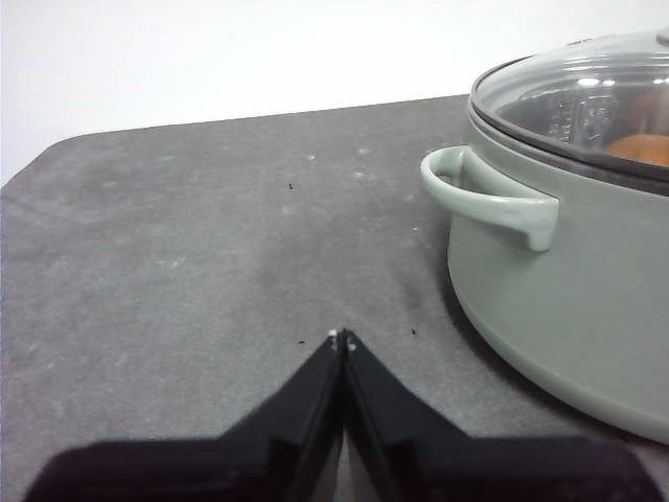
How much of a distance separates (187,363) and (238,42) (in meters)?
0.535

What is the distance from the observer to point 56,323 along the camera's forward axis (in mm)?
341

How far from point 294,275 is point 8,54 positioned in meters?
0.570

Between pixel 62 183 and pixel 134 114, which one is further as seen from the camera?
pixel 134 114

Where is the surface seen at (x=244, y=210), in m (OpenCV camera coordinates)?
(-0.097, -0.041, 0.470)

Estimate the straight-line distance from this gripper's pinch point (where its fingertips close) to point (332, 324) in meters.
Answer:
0.190

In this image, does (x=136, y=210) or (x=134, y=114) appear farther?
(x=134, y=114)

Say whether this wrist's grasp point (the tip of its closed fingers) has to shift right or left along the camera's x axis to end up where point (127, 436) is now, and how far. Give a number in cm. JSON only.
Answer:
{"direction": "left", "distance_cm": 11.6}

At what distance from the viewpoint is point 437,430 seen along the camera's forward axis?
80 millimetres

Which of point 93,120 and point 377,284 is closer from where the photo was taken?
point 377,284

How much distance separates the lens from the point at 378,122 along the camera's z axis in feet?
2.224

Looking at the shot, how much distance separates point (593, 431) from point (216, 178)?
17.39 inches

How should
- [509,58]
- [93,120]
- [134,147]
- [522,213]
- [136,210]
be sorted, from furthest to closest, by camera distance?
[509,58]
[93,120]
[134,147]
[136,210]
[522,213]

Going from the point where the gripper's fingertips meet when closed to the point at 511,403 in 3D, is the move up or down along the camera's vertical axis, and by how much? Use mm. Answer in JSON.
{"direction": "down", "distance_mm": 56}

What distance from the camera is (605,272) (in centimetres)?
18.9

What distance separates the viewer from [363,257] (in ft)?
1.273

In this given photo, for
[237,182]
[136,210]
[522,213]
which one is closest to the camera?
[522,213]

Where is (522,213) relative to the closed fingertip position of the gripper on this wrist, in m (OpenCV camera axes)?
(0.074, -0.042, 0.062)

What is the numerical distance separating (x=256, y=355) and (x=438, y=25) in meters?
0.613

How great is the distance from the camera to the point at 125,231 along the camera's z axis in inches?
17.67

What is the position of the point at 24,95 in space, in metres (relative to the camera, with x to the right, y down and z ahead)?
(-0.447, -0.220, 0.669)

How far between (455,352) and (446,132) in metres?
0.404

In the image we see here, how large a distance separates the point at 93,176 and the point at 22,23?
25.2cm

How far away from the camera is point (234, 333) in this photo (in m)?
0.321

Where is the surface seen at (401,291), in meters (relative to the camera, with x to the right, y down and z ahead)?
(0.044, 0.029, 0.347)

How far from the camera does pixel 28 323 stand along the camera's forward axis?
343mm

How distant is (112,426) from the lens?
10.39 inches
